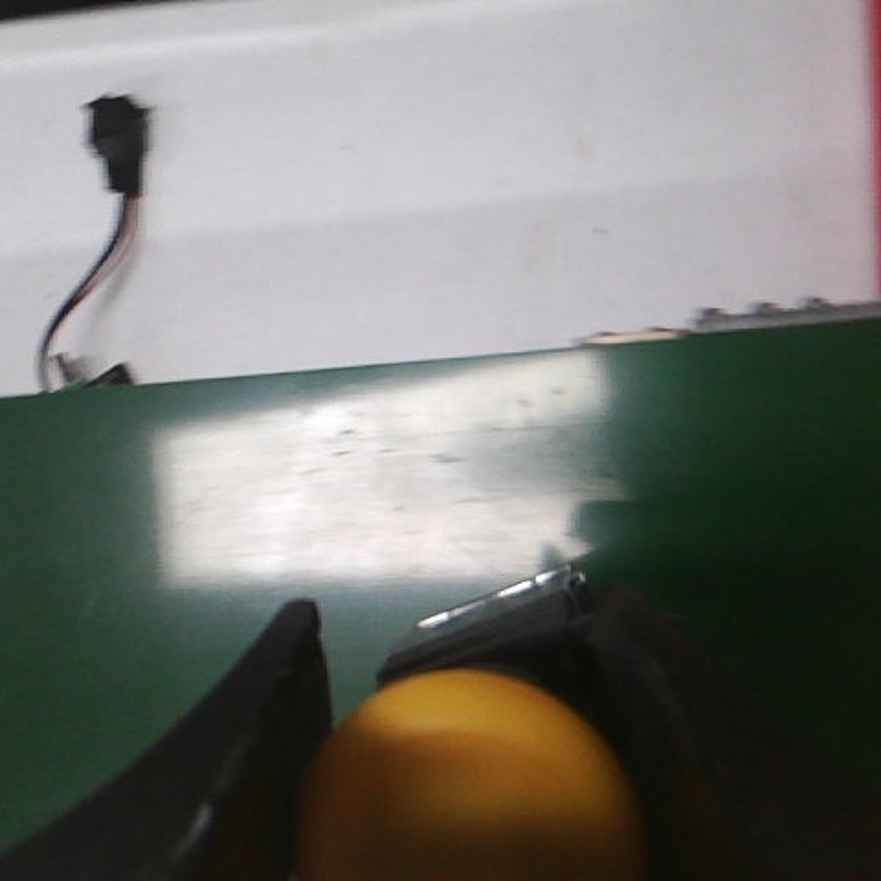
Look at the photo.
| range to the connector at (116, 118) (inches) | 14 |
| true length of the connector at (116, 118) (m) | 0.04 |
